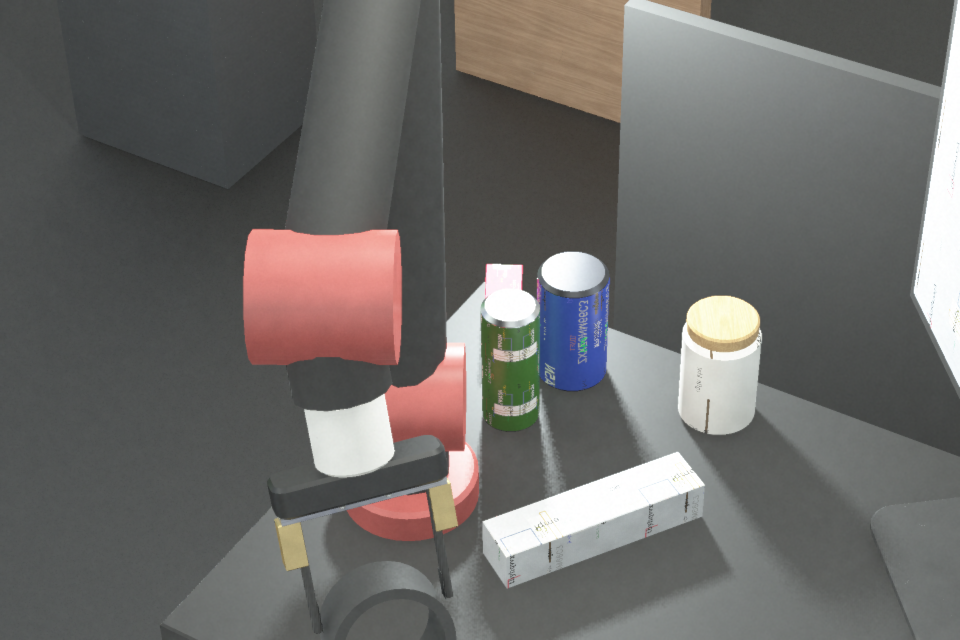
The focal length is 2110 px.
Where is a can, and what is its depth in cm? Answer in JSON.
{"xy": [510, 360], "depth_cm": 188.3}
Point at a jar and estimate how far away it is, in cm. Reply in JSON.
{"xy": [719, 365], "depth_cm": 187.6}
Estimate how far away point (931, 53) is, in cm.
370.7
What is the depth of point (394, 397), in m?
1.763
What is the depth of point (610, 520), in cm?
180.3
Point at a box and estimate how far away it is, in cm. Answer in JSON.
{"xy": [592, 519], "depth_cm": 180.2}
